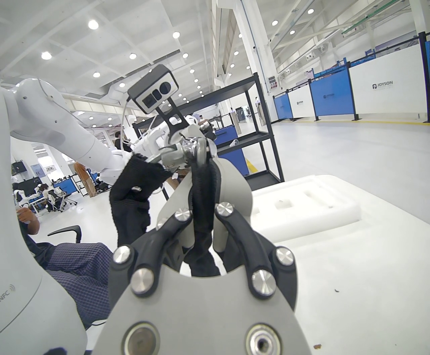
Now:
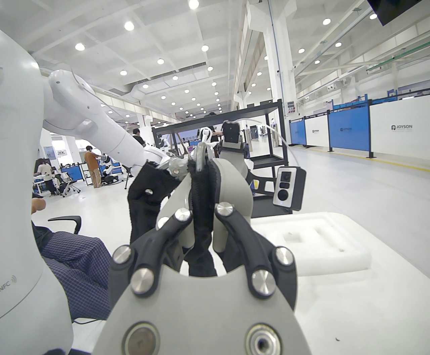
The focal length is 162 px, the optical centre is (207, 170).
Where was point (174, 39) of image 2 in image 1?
[142, 30]
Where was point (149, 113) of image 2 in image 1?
[131, 112]
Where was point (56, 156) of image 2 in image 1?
[45, 173]
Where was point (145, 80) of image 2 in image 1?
[120, 78]
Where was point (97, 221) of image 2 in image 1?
[99, 228]
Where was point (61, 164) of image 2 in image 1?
[53, 180]
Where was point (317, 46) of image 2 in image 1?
[290, 15]
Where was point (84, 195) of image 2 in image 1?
[81, 206]
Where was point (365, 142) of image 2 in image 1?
[349, 105]
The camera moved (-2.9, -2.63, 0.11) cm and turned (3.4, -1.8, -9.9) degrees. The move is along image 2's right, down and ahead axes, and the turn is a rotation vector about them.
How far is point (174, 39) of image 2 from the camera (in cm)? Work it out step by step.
Match in image 1: (142, 30)
Lens distortion: too large to triangulate
Estimated depth ≈ 458.6 cm
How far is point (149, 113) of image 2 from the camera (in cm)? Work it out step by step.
Match in image 1: (131, 112)
Lens distortion: small
Corrected for the turn = (131, 112) rotated by (-3.4, 1.8, 9.9) degrees = (148, 112)
Disparity in x = 148 - 149 = -1 px, too small to triangulate
Estimated depth ≈ 669.2 cm
